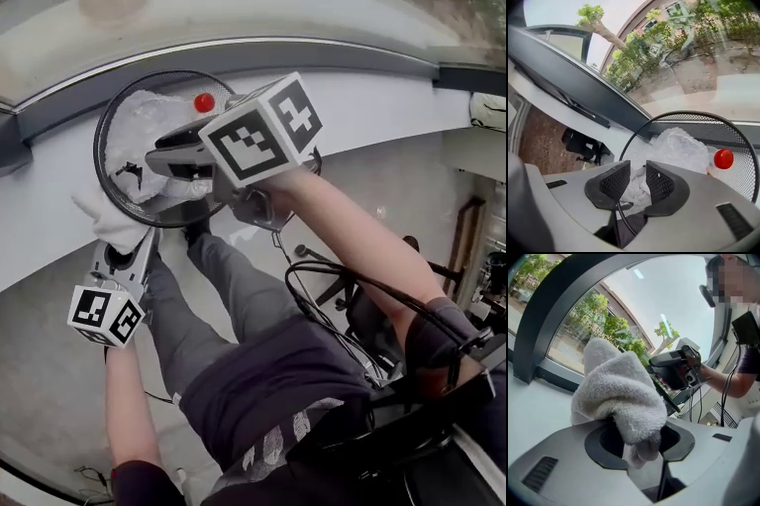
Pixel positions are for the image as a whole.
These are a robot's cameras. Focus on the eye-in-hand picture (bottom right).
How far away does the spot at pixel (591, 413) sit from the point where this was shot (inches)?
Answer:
about 3.2 in
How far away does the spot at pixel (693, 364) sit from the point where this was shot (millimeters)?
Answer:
about 147 mm
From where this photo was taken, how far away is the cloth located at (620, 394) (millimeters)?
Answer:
about 75 mm
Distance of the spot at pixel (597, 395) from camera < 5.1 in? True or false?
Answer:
true
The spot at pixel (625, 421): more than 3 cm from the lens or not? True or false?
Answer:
true
